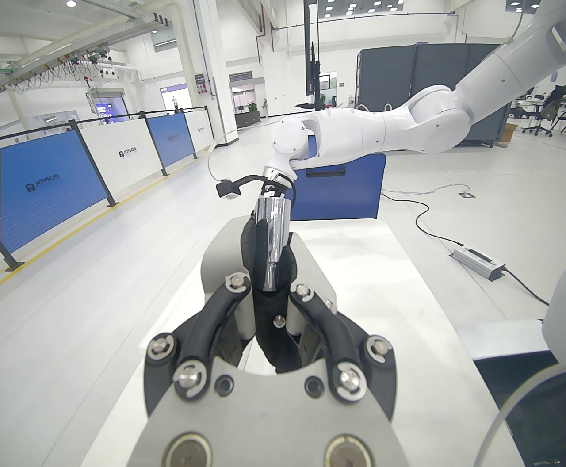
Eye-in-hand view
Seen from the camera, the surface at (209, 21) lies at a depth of 4.43 metres.
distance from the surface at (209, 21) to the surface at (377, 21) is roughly 4.47 metres
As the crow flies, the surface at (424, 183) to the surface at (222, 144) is 5.52 metres.
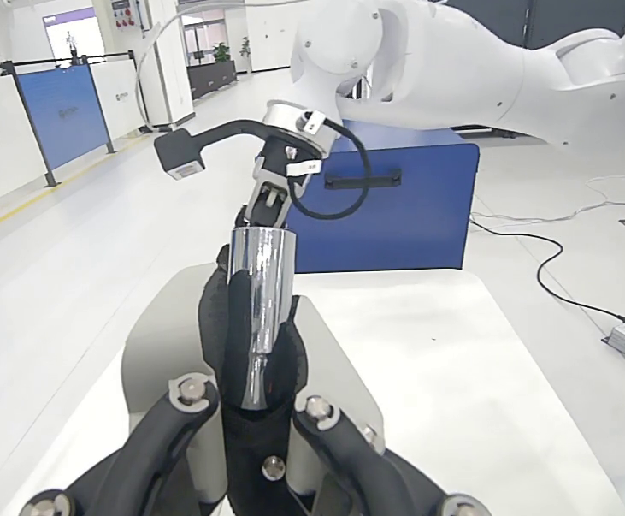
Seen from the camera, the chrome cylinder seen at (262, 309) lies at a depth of 0.12 metres.
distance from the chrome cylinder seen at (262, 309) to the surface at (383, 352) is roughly 0.51 metres
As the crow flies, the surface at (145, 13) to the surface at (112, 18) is 0.44 metres.
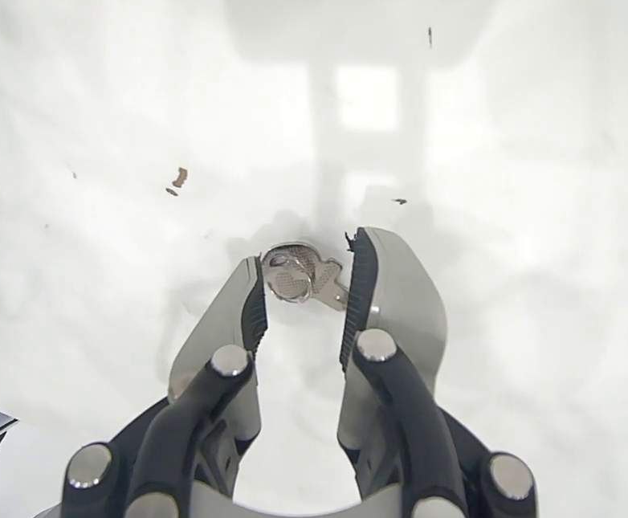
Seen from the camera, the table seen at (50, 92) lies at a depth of 0.13 metres.
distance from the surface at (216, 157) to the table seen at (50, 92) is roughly 0.06 metres
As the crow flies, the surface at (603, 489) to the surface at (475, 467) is 0.17 metres.
